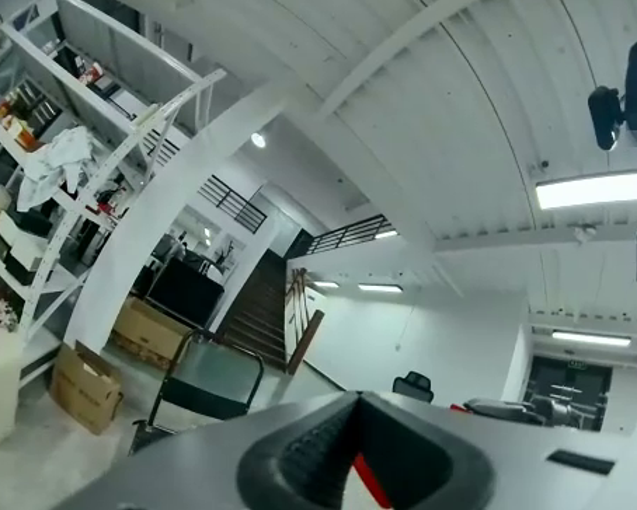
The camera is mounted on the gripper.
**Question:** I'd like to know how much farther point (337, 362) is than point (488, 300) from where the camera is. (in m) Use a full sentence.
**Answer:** Point (337, 362) is farther from the camera than point (488, 300) by 1.91 meters.

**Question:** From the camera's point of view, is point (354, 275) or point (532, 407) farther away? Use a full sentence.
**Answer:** Measured from the camera, the farther of point (532, 407) and point (354, 275) is point (354, 275).

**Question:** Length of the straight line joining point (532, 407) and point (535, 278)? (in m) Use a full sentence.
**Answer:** Point (532, 407) and point (535, 278) sit about 3.08 meters from each other.

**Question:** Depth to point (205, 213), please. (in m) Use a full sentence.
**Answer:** Point (205, 213) is at a depth of 7.09 meters.

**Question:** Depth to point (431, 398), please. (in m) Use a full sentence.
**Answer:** Point (431, 398) lies at roughly 1.86 meters from the camera.

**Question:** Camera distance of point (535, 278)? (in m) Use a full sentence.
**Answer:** The distance from the camera to point (535, 278) is 1.90 meters.

